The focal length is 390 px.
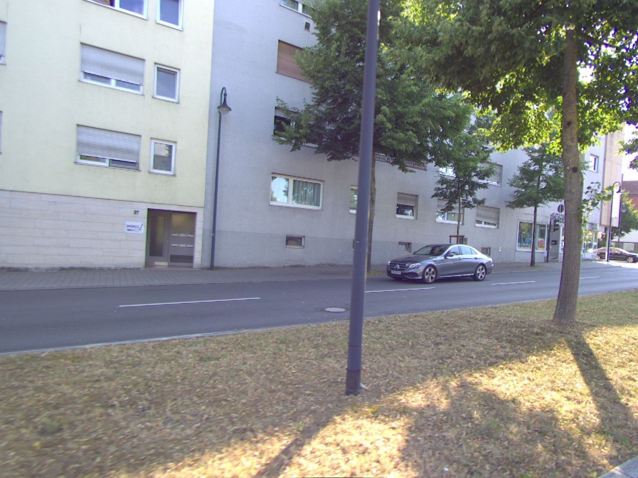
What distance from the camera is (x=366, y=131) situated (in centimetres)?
350

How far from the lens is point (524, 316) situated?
639cm

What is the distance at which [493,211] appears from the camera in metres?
25.7

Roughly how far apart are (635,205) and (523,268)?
46.3 meters

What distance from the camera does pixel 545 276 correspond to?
1673cm

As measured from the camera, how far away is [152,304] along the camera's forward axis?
827 centimetres

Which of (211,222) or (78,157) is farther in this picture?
(211,222)

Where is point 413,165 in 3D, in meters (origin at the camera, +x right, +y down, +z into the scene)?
(5.25, -3.88, 21.45)

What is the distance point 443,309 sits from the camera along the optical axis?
24.1 feet

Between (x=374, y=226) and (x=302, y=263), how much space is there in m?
4.60

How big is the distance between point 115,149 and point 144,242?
12.4 ft

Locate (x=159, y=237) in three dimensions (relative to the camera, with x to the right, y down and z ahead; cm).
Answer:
(-651, -5, 1650)

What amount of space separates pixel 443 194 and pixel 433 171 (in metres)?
2.64

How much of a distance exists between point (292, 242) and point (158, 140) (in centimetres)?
683

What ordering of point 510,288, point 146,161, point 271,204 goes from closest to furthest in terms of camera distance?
point 510,288
point 146,161
point 271,204

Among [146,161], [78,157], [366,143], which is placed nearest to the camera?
[366,143]

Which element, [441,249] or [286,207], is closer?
[441,249]

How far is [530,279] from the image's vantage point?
15.0 metres

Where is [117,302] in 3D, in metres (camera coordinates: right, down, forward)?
(-4.17, 1.28, 8.39)

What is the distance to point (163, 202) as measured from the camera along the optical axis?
1504 centimetres

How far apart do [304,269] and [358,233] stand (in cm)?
1280

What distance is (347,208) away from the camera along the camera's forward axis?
64.1 ft

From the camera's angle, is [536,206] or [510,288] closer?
[510,288]
